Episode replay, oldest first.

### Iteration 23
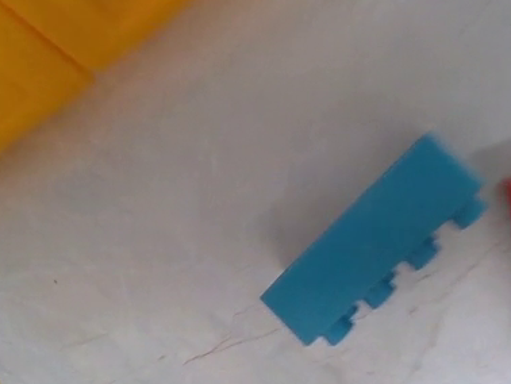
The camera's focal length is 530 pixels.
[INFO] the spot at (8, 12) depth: 14.2 cm
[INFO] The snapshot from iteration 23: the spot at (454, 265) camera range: 16.3 cm

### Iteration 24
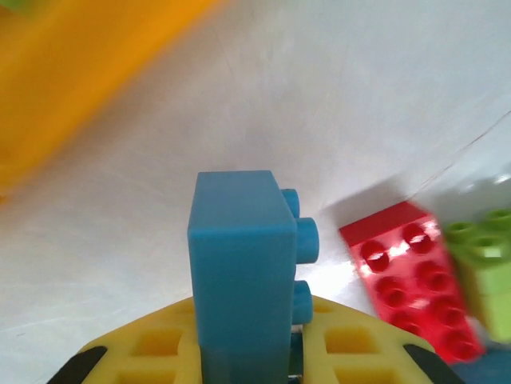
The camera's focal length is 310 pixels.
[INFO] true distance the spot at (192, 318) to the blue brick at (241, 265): 2.9 cm

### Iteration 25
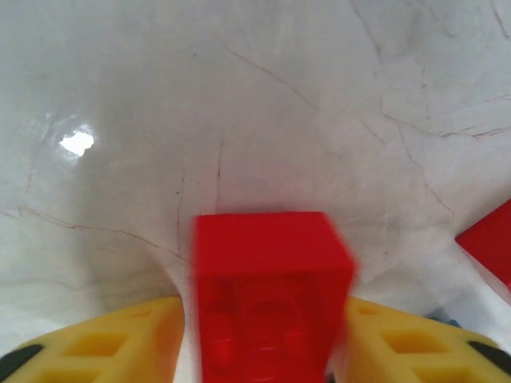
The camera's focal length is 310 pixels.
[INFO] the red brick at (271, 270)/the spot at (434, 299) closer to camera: the red brick at (271, 270)

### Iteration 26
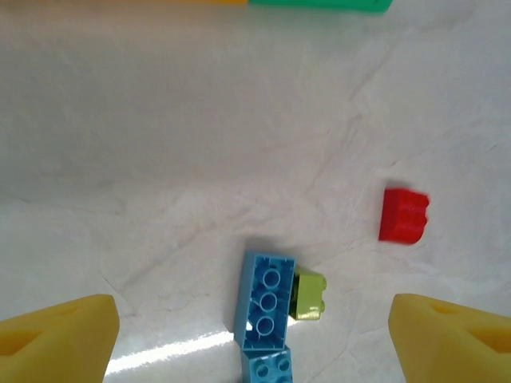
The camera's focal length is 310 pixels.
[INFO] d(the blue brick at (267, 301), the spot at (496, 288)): 26.9 cm
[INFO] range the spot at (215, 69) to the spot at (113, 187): 11.1 cm
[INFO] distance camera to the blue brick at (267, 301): 22.0 cm
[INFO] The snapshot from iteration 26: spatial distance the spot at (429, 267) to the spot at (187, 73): 27.4 cm

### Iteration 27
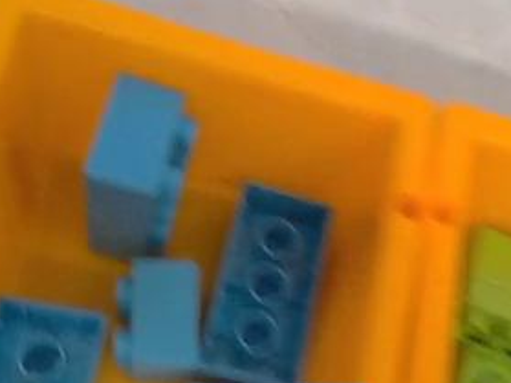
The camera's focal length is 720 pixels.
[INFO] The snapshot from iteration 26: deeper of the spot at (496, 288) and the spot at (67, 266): the spot at (496, 288)
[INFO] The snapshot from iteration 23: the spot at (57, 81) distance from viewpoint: 16.0 cm
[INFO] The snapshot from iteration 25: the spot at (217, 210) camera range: 7.7 cm
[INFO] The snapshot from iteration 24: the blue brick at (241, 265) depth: 5.5 cm
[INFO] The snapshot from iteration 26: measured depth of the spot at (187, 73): 22.4 cm
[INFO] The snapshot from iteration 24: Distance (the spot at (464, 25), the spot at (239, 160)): 9.7 cm
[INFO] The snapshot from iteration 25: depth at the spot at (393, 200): 8.3 cm
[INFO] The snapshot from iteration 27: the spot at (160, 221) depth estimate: 21.2 cm
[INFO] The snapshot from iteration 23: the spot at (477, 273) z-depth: 16.1 cm
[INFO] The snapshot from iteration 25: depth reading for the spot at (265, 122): 6.8 cm
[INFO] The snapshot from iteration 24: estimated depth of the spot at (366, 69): 11.9 cm
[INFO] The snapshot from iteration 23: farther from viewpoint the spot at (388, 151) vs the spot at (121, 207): the spot at (121, 207)
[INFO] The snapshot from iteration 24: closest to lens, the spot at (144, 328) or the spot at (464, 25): the spot at (144, 328)
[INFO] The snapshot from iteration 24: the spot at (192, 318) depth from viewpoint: 7.4 cm
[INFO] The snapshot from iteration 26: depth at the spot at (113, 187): 20.4 cm
